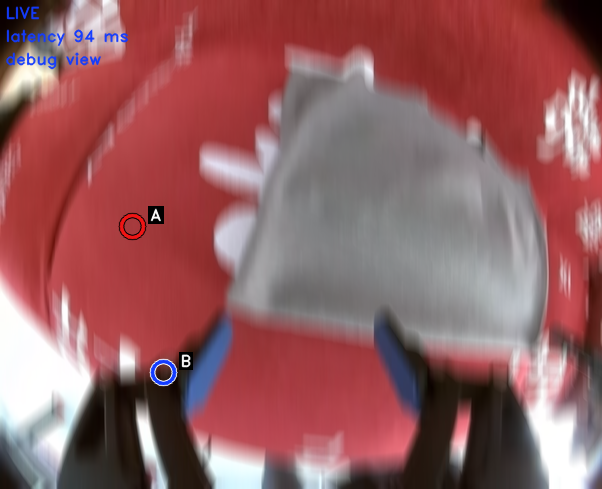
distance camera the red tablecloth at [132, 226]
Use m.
roughly 0.169 m
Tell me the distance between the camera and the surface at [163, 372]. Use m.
roughly 0.065 m
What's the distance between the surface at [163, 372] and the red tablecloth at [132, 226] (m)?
roughly 0.163 m
